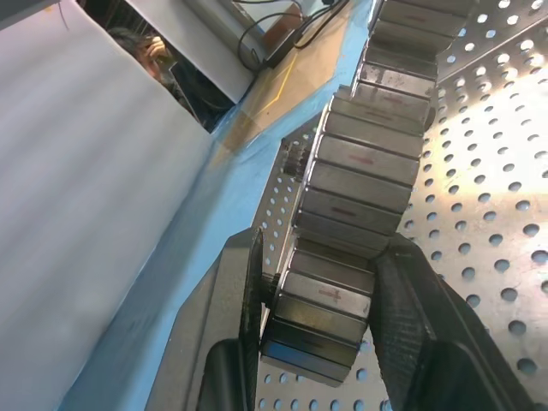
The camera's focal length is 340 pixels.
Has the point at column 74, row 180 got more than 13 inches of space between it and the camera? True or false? True.
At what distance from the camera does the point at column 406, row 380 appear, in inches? 2.5 inches.
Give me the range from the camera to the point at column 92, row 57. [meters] 0.659 meters.
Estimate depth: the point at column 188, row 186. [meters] 0.751 meters.
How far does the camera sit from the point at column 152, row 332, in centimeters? 41.8 centimeters.
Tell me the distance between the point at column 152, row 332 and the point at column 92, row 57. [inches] 21.9 inches.
